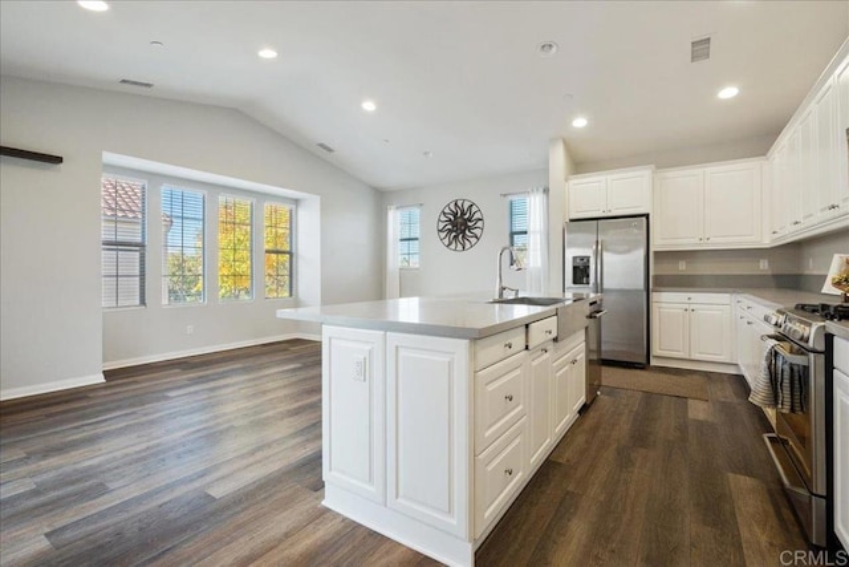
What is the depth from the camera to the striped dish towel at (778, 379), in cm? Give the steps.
Opposite edges: (787, 341), (770, 409)
Physical size across the view ≈ 31.7 cm
Size in the image = √((787 - 770)² + (409 - 341)²) = 70 px
Focal length ≈ 390 px
Distance = focal length · physical size / size in the image = 390 · 31.7 / 70 = 176.6 cm
